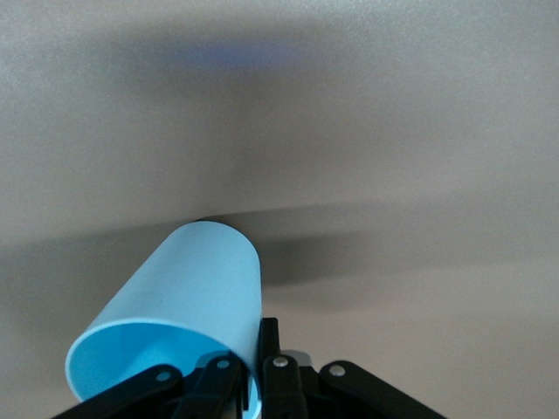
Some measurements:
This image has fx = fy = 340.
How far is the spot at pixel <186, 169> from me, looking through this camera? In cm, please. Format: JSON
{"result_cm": 17.0}
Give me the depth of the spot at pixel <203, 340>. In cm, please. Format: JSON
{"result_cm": 17.7}
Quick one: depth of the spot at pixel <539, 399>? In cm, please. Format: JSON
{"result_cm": 24.6}
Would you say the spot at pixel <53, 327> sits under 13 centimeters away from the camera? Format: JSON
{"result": false}
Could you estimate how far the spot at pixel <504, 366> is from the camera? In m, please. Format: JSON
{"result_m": 0.231}
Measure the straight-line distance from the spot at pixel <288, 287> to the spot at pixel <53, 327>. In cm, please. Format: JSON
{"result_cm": 16.4}
